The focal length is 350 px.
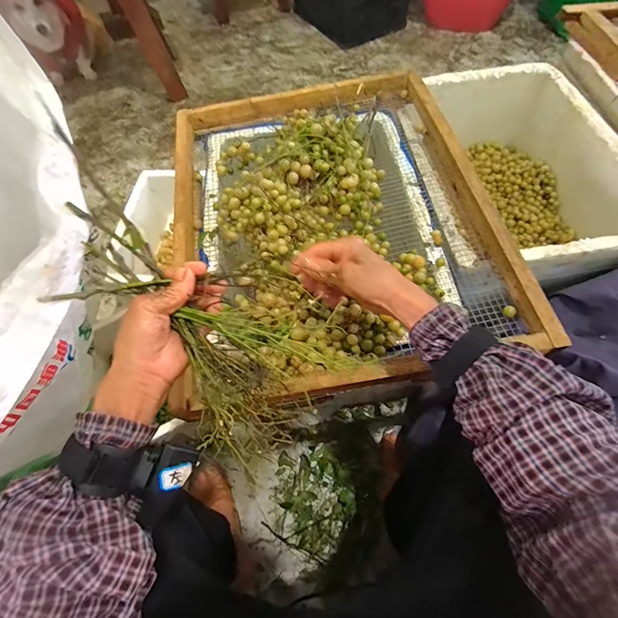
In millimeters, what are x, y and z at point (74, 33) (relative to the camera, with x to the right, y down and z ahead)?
(-1025, -1205, 1518)

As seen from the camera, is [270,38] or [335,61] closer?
[335,61]

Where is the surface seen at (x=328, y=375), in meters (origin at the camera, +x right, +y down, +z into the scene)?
(0.024, 0.080, 0.416)

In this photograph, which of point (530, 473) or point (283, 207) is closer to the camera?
point (530, 473)

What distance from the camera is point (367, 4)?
59.84 inches

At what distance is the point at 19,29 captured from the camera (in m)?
1.204

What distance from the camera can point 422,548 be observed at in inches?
13.99

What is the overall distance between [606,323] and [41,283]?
71.2cm

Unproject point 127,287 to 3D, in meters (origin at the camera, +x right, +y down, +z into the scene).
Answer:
(-0.155, -0.019, 0.296)

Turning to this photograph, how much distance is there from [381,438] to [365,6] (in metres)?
1.797

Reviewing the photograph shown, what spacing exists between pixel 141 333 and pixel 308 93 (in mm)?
624

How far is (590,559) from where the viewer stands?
0.202 m

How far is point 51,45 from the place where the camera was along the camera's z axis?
129.6cm

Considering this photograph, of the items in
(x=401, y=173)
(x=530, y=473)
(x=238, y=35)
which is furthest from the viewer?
(x=238, y=35)

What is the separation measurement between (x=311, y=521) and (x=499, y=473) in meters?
0.531

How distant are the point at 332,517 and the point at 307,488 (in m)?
0.071

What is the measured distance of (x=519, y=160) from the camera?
86.5 centimetres

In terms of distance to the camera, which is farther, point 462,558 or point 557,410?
point 462,558

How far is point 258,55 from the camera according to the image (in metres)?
1.629

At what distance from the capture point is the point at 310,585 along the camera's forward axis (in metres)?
0.651

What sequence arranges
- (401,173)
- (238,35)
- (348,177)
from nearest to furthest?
(348,177)
(401,173)
(238,35)

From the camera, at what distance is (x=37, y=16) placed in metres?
1.200

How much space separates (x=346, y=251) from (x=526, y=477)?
0.243m
